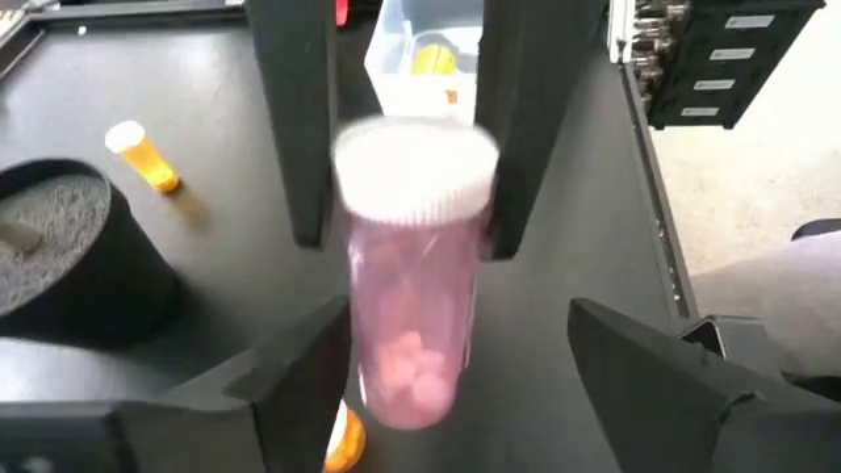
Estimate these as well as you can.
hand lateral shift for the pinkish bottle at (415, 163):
0.5 inches left
